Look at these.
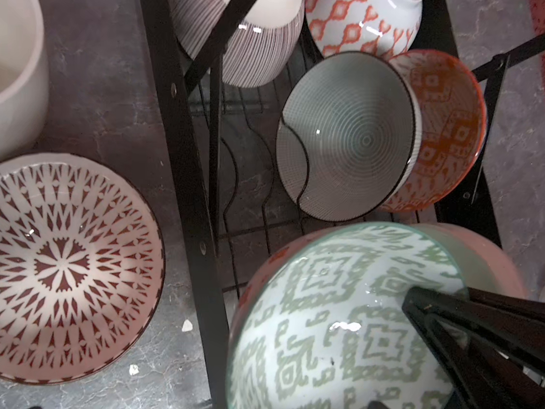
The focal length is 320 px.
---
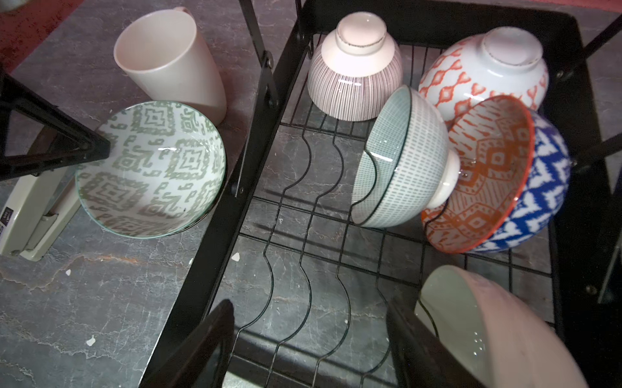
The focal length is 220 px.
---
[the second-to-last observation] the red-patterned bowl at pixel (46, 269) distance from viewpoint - 18.1 centimeters
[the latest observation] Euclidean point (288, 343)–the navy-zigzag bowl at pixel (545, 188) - 21.8 centimeters
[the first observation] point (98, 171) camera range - 17.4 centimeters
